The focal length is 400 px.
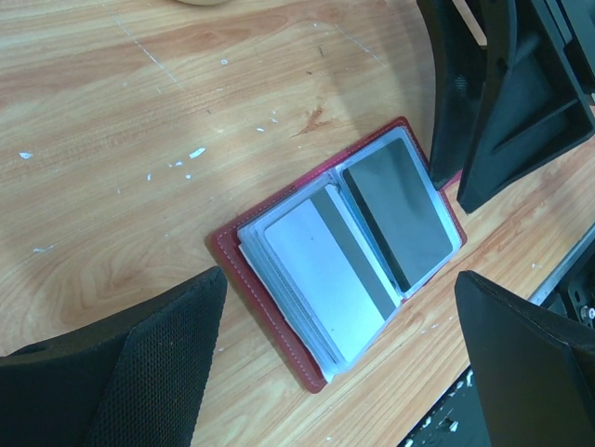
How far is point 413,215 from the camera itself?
0.257 metres

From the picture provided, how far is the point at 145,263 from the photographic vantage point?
0.644ft

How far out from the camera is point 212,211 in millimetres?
212

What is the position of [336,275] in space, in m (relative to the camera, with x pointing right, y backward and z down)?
(0.022, -0.219, 0.028)

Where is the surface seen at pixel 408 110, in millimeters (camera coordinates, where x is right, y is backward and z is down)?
(80, -281, -81)

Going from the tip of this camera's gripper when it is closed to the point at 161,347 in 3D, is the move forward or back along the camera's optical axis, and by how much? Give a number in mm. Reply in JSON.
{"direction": "back", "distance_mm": 46}

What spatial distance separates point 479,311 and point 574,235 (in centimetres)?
32.1

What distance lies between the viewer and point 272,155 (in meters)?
0.231

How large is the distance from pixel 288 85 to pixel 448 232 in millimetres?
143

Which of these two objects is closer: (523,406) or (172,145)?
(523,406)

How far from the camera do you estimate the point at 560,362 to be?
73 millimetres

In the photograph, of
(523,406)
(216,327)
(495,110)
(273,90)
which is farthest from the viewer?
(273,90)

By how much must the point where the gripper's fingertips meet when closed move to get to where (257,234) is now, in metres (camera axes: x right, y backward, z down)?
(-0.036, -0.056, -0.015)

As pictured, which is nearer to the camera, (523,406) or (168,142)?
(523,406)

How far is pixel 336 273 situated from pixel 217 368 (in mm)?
77

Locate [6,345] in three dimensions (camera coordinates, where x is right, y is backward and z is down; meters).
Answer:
(-0.115, -0.171, 0.048)

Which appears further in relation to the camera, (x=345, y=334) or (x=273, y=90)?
(x=273, y=90)

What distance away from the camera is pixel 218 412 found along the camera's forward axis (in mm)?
202

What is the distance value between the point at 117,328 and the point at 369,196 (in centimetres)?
17.5

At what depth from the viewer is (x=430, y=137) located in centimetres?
28.8

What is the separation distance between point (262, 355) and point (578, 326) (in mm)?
160

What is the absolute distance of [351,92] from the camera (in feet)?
0.855

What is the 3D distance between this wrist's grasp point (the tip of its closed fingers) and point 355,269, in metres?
0.081

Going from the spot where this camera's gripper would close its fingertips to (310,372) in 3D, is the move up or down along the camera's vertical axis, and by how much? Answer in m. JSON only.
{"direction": "down", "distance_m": 0.061}

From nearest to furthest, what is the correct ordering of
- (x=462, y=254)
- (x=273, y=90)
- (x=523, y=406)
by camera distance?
(x=523, y=406) → (x=273, y=90) → (x=462, y=254)

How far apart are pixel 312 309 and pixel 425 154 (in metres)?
0.147

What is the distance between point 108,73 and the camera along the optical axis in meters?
0.199
